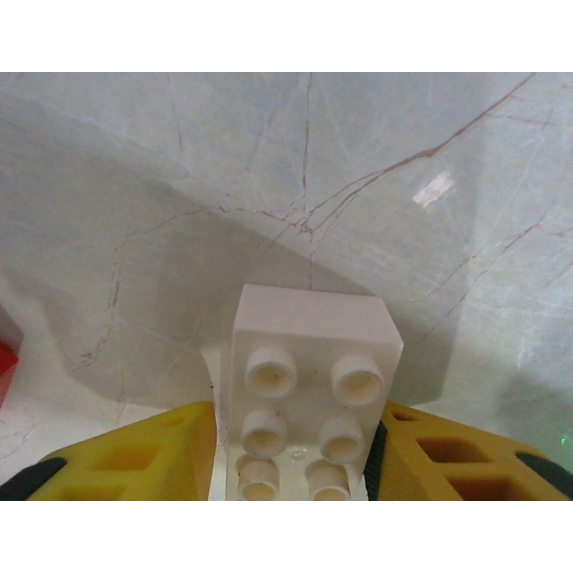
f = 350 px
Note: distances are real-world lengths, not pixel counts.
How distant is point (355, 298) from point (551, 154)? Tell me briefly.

roughly 2 in

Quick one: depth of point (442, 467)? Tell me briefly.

Approximately 2 in.

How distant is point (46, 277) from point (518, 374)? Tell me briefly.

The distance is about 5 in.

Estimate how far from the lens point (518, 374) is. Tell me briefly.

Point (518, 374) sits about 4 in away.

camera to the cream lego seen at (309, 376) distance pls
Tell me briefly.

That's 3 in.

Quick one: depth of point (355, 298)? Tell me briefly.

Looks like 3 in.

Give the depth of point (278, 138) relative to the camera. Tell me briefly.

Around 3 in.

